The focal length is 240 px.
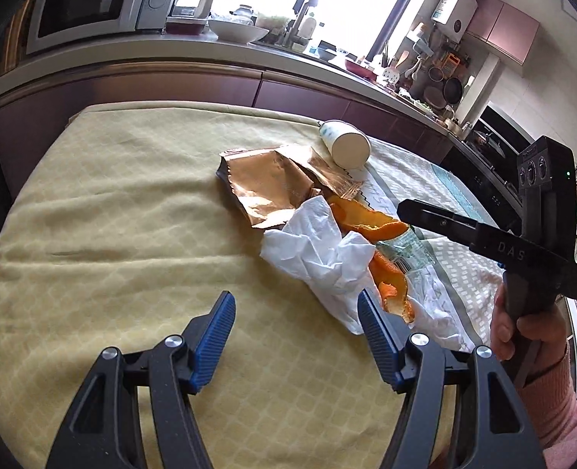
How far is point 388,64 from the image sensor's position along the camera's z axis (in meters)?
1.179

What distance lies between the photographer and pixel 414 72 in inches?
49.19

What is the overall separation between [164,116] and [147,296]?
232 millimetres

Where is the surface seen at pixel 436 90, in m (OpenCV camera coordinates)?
(1.234, -1.212, 1.427)

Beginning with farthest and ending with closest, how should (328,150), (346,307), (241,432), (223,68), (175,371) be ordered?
(223,68) > (328,150) > (346,307) > (241,432) > (175,371)

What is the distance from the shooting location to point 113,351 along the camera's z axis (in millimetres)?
63

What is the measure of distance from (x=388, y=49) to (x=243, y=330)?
6.064ft

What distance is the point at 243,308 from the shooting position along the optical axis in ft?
0.443

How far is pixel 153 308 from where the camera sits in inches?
4.43

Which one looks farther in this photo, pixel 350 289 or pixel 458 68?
pixel 458 68

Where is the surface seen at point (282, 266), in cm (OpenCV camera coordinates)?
(-0.4, 2.0, 14.8)

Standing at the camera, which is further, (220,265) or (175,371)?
(220,265)

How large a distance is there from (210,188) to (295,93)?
522 mm

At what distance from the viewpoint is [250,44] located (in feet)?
1.650

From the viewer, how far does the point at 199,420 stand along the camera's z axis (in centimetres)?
8.4

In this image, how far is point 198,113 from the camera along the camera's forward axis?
0.886 ft

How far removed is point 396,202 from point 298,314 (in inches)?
9.19
